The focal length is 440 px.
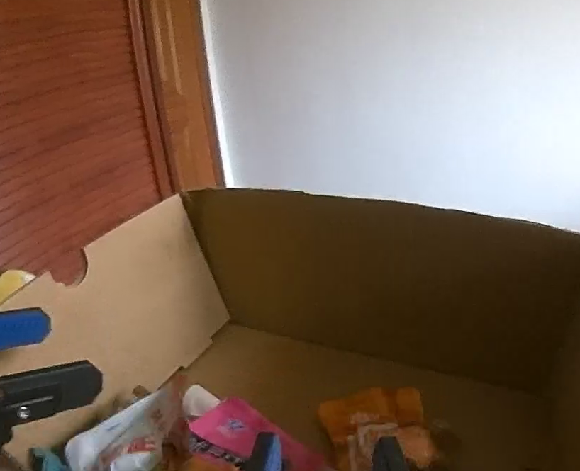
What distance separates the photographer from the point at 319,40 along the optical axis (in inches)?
70.78

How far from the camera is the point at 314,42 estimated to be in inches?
71.34

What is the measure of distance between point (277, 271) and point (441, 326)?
0.127 meters

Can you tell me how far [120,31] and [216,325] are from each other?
91.3 cm

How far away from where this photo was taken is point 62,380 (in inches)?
5.61

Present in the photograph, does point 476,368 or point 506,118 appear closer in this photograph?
point 476,368

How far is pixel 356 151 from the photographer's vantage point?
1.939 m

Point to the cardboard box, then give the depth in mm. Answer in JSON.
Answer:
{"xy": [407, 261], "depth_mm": 270}

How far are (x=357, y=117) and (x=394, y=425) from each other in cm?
177.4

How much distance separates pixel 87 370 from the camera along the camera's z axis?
0.151 metres

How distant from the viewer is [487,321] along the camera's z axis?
0.254 meters

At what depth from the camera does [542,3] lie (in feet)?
4.269

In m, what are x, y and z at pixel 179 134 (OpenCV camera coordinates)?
(-0.503, -0.473, 1.926)

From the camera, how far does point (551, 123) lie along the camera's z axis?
1.467m

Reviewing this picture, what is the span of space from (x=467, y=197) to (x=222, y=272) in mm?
1631

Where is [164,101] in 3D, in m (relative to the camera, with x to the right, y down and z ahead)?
(-0.334, -0.368, 1.101)

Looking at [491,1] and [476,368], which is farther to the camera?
[491,1]

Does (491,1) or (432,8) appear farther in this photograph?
(432,8)
